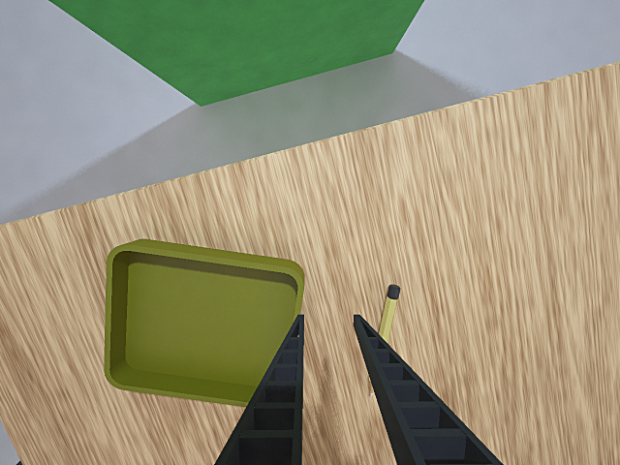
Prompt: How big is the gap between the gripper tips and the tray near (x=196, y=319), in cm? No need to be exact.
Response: About 15 cm

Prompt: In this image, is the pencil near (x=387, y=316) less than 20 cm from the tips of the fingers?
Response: Yes

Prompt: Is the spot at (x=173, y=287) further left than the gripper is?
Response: Yes

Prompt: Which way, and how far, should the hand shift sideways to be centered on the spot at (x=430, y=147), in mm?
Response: Right: 81 mm

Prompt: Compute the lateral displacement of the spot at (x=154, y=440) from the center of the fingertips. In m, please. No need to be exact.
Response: Left: 0.15 m

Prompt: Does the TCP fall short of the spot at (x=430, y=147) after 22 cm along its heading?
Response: No

